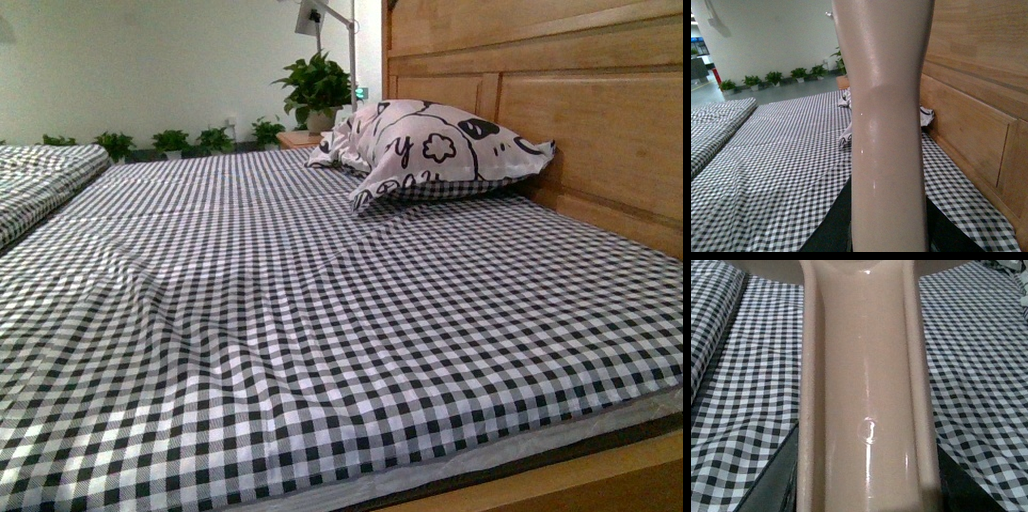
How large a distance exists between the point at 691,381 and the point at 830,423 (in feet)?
1.547

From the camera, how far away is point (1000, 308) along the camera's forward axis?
0.904 m

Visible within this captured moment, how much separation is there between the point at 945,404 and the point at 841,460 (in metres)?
0.512

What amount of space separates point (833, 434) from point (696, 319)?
1.954 ft

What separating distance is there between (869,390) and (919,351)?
0.56 inches

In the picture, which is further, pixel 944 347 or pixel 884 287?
pixel 944 347

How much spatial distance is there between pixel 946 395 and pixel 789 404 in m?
0.239

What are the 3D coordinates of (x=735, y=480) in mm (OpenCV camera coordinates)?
(-140, 107, 423)

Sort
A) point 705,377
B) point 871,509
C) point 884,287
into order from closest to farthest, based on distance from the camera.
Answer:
point 871,509
point 884,287
point 705,377

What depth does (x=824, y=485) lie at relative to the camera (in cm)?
7.9

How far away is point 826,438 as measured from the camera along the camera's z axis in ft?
0.274

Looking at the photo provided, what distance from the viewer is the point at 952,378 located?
639mm

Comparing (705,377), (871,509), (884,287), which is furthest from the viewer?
(705,377)

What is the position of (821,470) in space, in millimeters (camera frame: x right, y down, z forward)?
(-8, 17, 79)

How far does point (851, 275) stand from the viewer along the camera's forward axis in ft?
0.341

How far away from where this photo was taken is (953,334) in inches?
30.93

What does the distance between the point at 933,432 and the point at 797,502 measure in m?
0.031

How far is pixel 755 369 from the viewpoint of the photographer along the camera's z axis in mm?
619

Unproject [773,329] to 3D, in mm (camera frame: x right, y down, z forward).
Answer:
(-173, -113, 743)

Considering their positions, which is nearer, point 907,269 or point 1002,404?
point 907,269

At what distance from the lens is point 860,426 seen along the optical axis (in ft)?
0.277

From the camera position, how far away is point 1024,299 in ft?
2.843
